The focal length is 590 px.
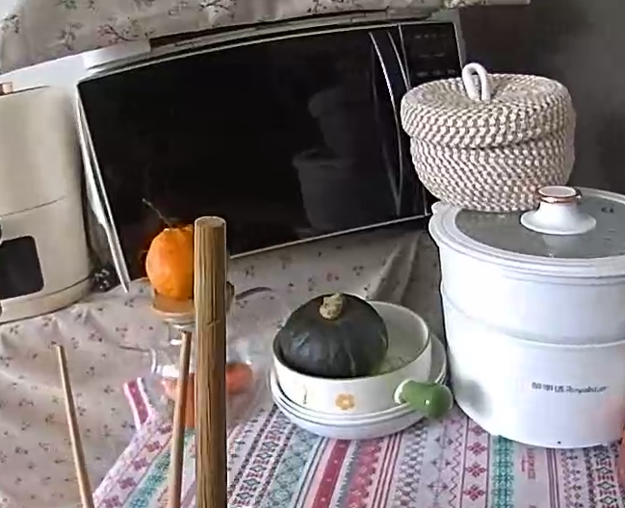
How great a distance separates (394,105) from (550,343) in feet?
1.156

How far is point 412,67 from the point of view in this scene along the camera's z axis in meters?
0.671

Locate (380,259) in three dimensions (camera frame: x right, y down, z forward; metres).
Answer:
(0.089, 0.005, 0.777)

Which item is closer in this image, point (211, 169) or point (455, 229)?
point (455, 229)

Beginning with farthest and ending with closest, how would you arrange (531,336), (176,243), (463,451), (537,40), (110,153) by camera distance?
(537,40)
(110,153)
(176,243)
(463,451)
(531,336)

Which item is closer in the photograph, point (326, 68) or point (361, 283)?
point (326, 68)

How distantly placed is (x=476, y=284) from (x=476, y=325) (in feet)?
0.125

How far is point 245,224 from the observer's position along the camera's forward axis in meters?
0.687

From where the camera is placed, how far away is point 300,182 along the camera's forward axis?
0.693 metres

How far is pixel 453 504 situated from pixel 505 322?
0.488 feet

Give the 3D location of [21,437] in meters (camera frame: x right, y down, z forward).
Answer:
(-0.391, 0.239, 0.704)

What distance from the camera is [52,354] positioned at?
69.6cm

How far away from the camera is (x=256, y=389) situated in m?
0.623

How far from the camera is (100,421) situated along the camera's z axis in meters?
0.733

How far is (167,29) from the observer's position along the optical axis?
0.571 meters

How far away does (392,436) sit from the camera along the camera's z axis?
1.726ft

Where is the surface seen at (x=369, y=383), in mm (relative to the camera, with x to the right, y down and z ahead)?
(49, 107, 489)

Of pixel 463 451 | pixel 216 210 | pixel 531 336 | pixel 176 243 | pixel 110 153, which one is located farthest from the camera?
pixel 216 210

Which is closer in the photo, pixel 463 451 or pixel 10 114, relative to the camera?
pixel 463 451

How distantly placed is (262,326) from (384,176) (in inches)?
9.58

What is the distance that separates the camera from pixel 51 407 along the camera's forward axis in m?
0.713

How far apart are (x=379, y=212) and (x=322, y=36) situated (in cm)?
22.4
